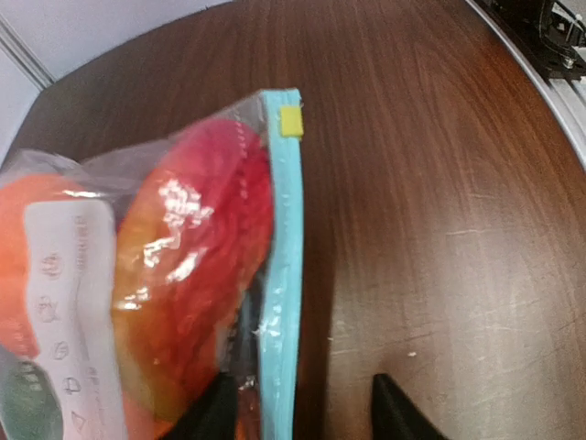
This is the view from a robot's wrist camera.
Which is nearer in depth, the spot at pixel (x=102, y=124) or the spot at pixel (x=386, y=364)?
spot at pixel (x=386, y=364)
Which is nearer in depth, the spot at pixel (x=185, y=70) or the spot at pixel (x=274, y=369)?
spot at pixel (x=274, y=369)
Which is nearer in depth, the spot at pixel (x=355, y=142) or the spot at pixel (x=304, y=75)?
spot at pixel (x=355, y=142)
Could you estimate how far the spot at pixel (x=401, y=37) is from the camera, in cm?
24.0
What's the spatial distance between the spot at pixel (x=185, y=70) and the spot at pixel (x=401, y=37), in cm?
21.9
